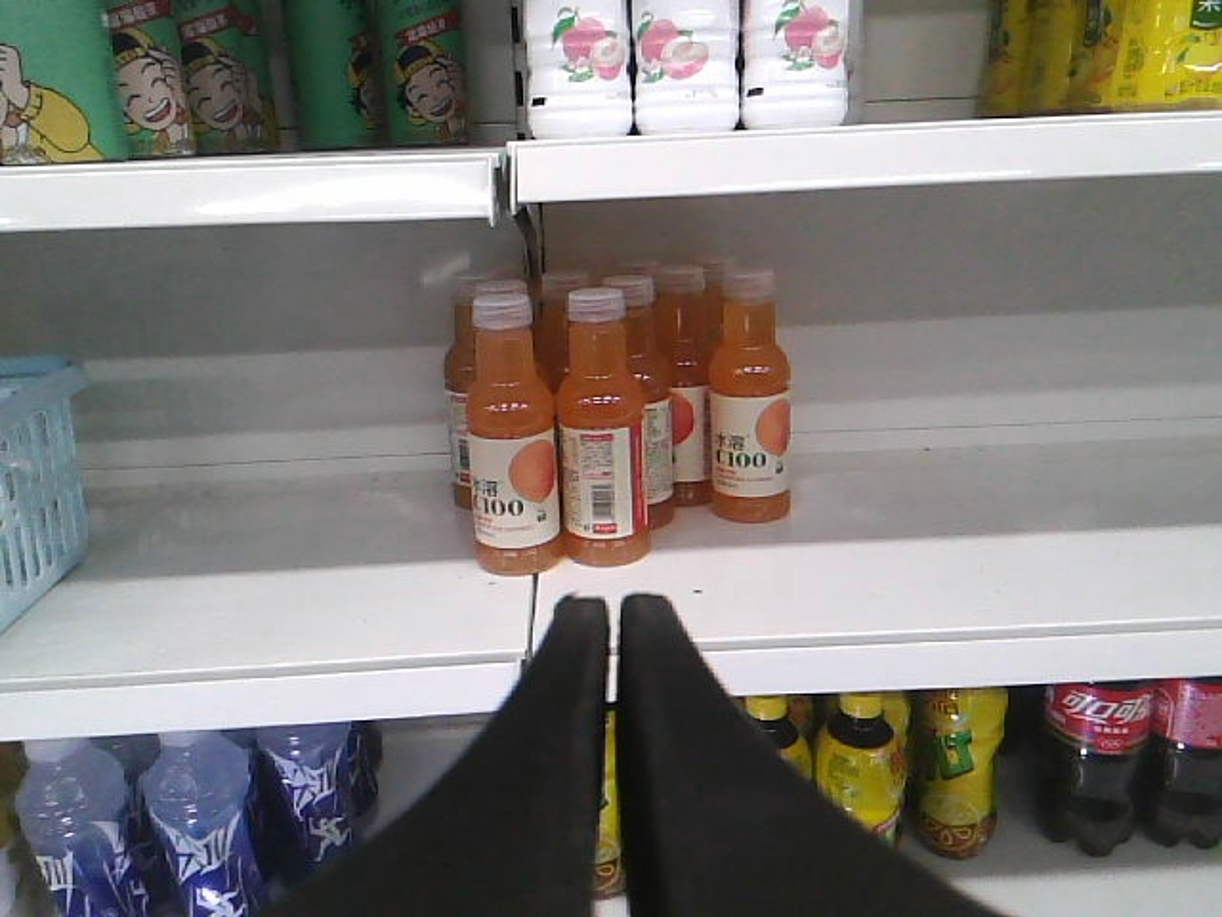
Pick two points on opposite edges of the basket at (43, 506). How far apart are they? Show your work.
Real size ≈ 17.3 cm
Opposite edges: (43, 358), (43, 595)
Size in pixels = 595 − 358 = 237 px
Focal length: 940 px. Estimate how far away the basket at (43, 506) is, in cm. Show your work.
Depth = focal length × real size ÷ size in pixels = 940 × 17.3 ÷ 237 = 68.6 cm
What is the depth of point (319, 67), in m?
0.734
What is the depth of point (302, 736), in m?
0.740
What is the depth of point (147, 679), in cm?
56.8
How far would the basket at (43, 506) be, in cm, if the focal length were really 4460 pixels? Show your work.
Depth = focal length × real size ÷ size in pixels = 4460 × 17.3 ÷ 237 = 325.6 cm
